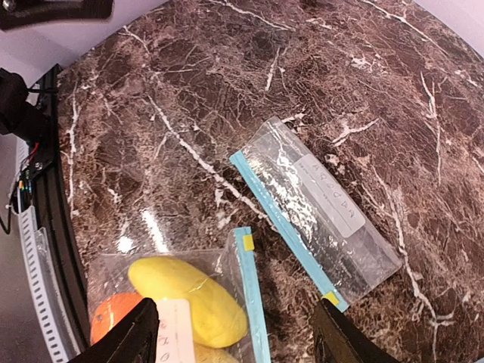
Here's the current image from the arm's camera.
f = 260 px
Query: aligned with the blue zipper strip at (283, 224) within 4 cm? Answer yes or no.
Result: no
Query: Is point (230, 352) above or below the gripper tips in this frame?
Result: below
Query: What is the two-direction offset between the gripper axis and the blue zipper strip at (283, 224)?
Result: right: 4.7 cm / down: 6.0 cm
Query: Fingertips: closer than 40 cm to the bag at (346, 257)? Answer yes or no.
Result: yes
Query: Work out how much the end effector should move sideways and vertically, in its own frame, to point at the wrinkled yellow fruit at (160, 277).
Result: left: 6.4 cm / down: 7.6 cm
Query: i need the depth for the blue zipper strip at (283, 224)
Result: 25.3 cm
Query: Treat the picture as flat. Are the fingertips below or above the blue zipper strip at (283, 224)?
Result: below
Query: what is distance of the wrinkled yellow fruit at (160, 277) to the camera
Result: 20.6 cm
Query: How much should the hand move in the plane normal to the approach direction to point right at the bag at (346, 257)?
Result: right: 10.9 cm / down: 7.9 cm
